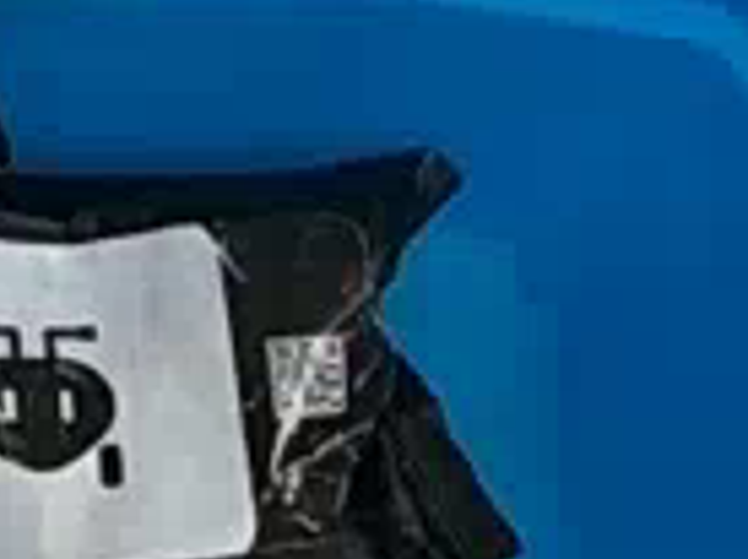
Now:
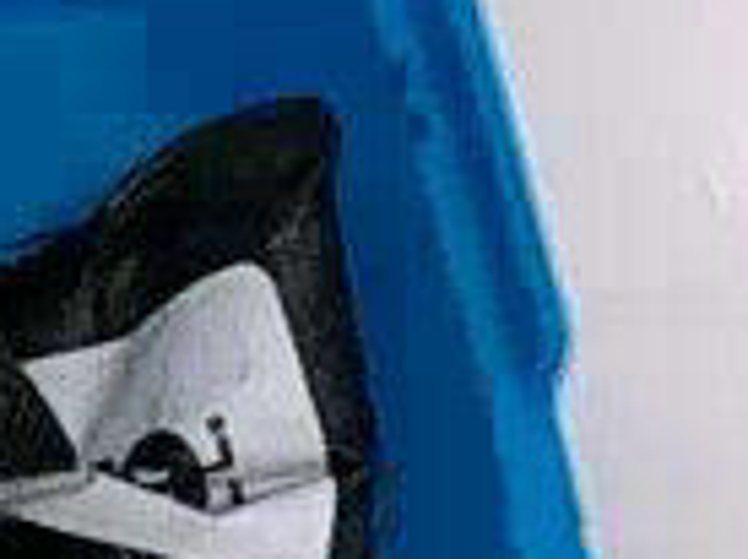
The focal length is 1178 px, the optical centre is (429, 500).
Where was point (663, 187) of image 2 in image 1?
out of view
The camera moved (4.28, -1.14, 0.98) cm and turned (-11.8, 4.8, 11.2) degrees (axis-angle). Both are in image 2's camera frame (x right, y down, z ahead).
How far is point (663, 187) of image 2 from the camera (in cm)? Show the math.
Match in image 1: out of view, so can't triangulate
Depth ~ 30.1 cm
